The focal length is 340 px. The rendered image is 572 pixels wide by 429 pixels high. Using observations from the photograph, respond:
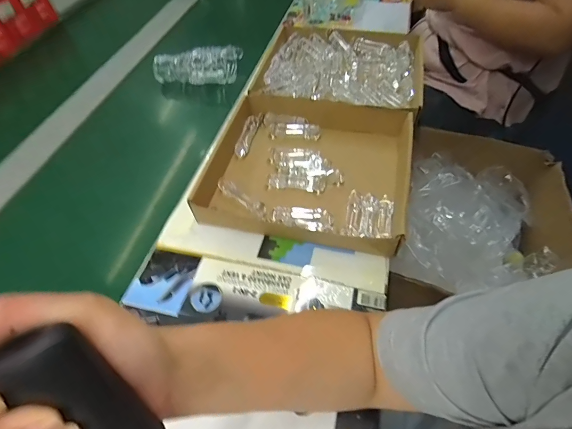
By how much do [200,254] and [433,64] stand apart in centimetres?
79.3

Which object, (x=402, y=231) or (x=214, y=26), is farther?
(x=214, y=26)

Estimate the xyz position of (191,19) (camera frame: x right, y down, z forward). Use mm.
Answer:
(-294, -605, 1062)

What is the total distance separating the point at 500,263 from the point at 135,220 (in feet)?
2.655

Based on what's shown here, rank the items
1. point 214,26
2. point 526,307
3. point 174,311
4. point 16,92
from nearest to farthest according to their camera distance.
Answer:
point 526,307
point 174,311
point 16,92
point 214,26

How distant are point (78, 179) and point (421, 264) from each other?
726 mm

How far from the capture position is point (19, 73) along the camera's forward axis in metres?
0.892

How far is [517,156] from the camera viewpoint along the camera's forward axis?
71.8cm

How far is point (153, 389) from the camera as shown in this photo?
18.6 cm

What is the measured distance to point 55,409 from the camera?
0.151 meters

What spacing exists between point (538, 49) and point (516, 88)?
0.130 m

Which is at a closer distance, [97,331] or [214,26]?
[97,331]

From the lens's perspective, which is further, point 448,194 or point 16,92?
point 16,92

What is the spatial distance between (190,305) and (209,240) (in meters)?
0.101

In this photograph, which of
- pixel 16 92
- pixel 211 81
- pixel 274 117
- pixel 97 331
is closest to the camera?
pixel 97 331

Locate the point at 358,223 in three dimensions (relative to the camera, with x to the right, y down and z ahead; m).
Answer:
(0.104, 0.013, 0.495)

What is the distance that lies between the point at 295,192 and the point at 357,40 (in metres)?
0.435

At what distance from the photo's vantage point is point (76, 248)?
0.724m

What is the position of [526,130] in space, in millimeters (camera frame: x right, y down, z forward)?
(727, -254, 1034)

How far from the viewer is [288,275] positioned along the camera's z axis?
469 mm

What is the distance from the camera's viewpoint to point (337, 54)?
0.779m

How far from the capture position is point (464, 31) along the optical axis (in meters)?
0.798

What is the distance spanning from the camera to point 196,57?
0.746 meters
